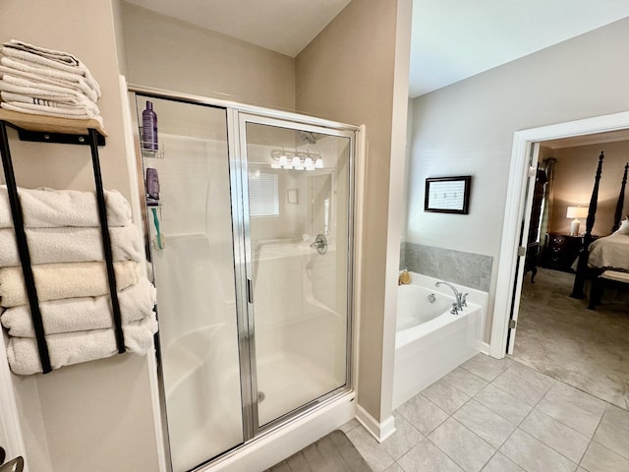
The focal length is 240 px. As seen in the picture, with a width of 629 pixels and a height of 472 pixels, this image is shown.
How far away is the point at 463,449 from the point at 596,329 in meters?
2.65

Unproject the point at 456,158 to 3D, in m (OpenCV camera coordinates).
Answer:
(1.49, -0.81, 2.57)

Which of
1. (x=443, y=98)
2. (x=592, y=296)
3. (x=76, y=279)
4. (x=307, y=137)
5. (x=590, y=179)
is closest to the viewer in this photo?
(x=76, y=279)

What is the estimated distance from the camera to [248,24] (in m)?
1.67

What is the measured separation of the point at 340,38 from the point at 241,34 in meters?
0.76

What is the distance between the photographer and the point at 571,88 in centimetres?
184

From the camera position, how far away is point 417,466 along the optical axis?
1.38 m

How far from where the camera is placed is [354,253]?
5.26 ft

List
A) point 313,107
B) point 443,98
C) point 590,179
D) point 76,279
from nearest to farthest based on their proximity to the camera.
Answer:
point 76,279 < point 313,107 < point 443,98 < point 590,179

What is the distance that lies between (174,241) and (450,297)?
2.62 m

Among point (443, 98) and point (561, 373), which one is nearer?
point (561, 373)

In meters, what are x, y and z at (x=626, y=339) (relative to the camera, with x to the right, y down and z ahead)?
(3.29, 1.09, 2.58)

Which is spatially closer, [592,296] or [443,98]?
[443,98]

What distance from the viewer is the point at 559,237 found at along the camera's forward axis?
16.1 ft

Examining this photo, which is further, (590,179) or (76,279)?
(590,179)

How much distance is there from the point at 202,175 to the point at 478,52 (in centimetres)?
239

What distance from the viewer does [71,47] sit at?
716 mm

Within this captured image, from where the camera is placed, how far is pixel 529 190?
220cm

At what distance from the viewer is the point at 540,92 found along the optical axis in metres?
1.99

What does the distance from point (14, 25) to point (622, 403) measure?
12.2ft

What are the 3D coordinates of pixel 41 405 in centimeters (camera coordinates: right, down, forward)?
(-86, 54, 77)

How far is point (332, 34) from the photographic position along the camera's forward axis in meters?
1.65

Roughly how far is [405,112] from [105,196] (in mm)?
1388
